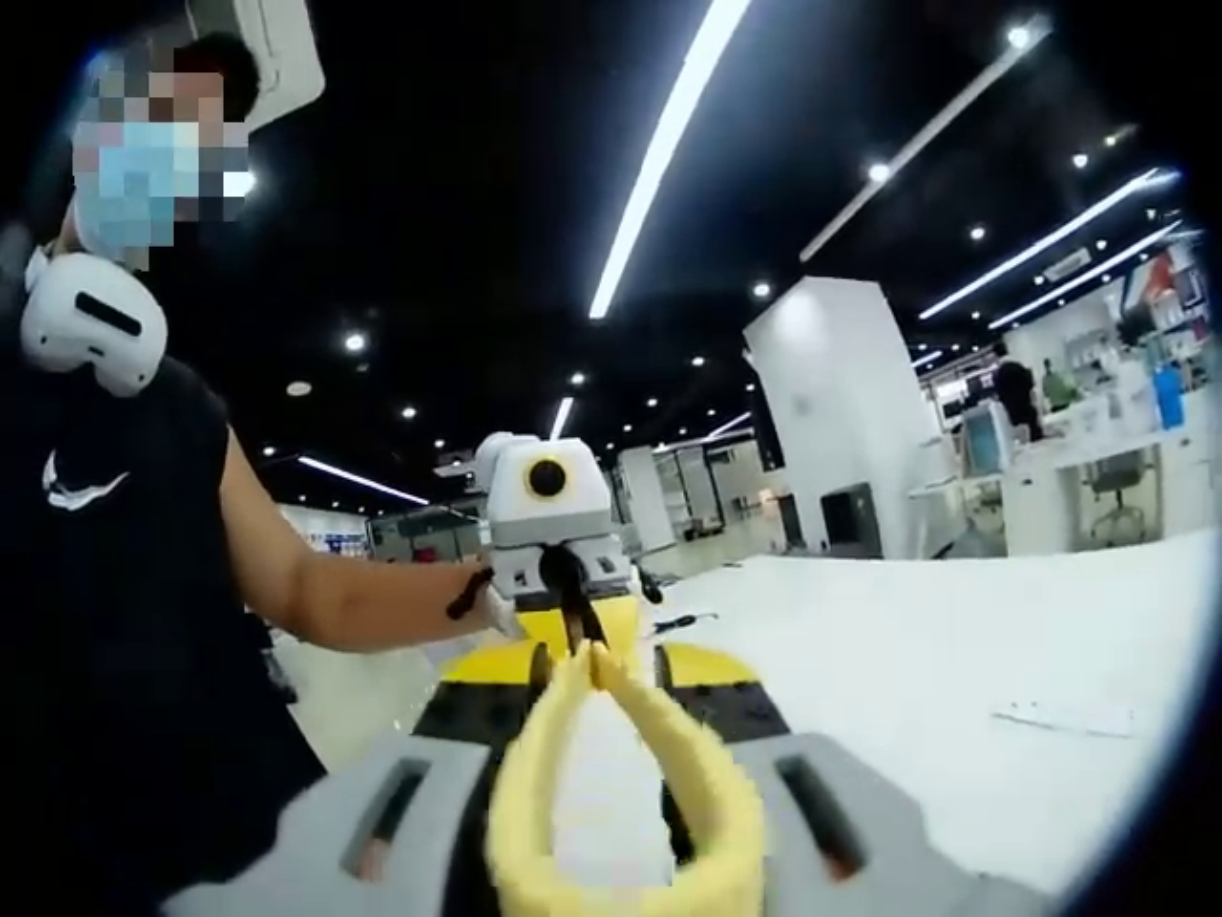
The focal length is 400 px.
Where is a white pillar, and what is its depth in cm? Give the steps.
Location: (638, 472)
Opposite edges: (632, 449), (657, 549)
Span in pixels = √((657 − 632)² + (549 − 449)²) = 103 px
Real span ≈ 150.8 cm
Depth = focal length × real span / span in pixels = 400 × 150.8 / 103 = 585.6 cm
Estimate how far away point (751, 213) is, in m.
2.161
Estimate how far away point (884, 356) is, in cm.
263.1
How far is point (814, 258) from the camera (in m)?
2.677
